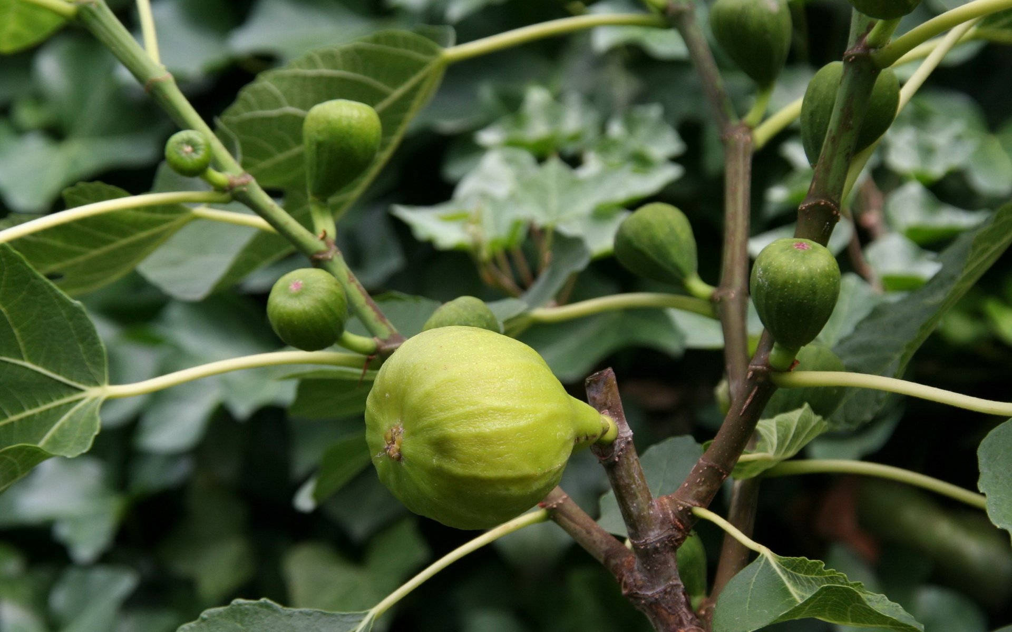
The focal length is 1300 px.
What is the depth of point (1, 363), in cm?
39.9
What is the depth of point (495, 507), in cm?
32.6
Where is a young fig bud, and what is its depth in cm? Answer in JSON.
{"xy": [794, 294], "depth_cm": 33.0}
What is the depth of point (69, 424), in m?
0.406
